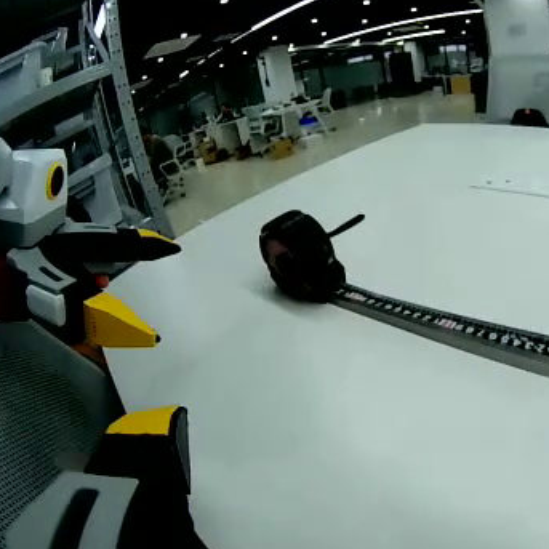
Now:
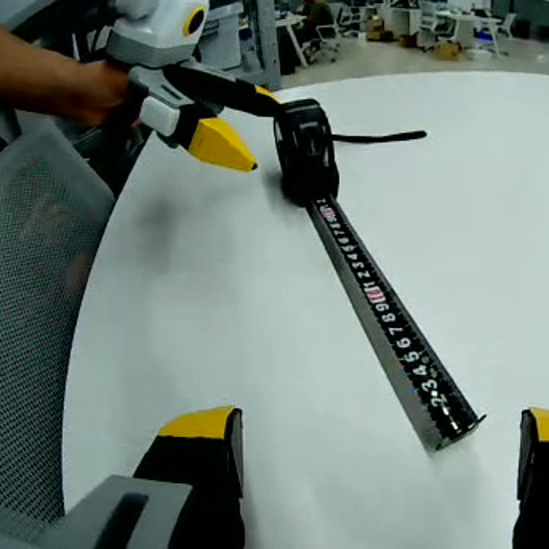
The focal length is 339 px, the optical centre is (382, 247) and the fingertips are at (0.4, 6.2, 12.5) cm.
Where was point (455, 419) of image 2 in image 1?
out of view
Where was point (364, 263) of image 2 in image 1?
[418, 312]
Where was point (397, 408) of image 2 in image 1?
[521, 374]
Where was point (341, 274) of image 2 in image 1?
[411, 329]
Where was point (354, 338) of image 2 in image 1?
[456, 359]
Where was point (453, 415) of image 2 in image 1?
out of view
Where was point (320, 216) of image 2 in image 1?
[351, 302]
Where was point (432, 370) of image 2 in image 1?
[522, 337]
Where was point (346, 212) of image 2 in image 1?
[366, 289]
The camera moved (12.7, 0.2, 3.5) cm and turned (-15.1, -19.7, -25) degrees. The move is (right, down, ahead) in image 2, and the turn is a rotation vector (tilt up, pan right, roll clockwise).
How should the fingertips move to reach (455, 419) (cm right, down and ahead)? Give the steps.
Same point in image 1: out of view, so can't triangulate
Estimated depth ≈ 14.8 cm
Right of the camera ≈ 3.6 cm
Down from the camera ≈ 8.4 cm
Offset = (right, down, depth) − fingertips = (3.6, 8.4, 14.8) − (0.4, 6.2, 12.5) = (3.2, 2.2, 2.3) cm
If I closed now, would that point be between the fingertips? no
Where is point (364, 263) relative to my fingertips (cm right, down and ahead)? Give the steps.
Same point in image 1: (418, 312)
Lens distortion: small
Corrected for the turn = (418, 312) rotated by (15.1, 19.7, 25) degrees = (525, 262)
Shift in x = 525 − 364 = 161 px
Pixels from centre = 525 − 382 = 143 px
Depth = (focal length × move right − pixels from centre × move ahead) ÷ shift = (339 × 12.7 − 143 × 3.5) ÷ 161 = (4305.3 − 500.5) ÷ 161 = 3804.8 ÷ 161 = 23.6 cm
Right of the camera = (x − centre x) × depth ÷ focal length = (364 − 382) × 23.6 ÷ 339 = -1.3 cm
Down from the camera = (y − centre y) × depth ÷ focal length = (263 − 247) × 23.6 ÷ 339 = 1.1 cm
Offset = (right, down, depth) − fingertips = (-1.3, 1.1, 23.6) − (0.4, 6.2, 12.5) = (-1.7, -5.1, 11.1) cm
If I closed now, would that point be between the fingertips? no
